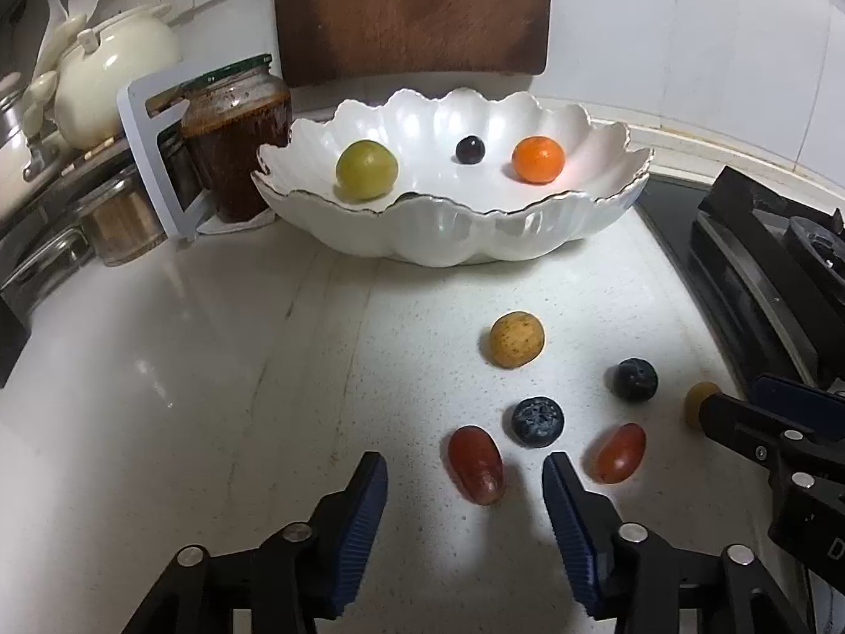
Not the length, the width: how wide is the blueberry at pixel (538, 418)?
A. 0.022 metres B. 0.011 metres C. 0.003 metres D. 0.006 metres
A. 0.022 metres

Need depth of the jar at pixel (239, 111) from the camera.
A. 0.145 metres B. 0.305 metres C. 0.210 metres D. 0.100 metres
C. 0.210 metres

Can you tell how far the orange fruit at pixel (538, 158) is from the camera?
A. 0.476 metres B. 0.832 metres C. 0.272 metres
C. 0.272 metres

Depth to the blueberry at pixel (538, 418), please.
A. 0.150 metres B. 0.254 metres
A. 0.150 metres

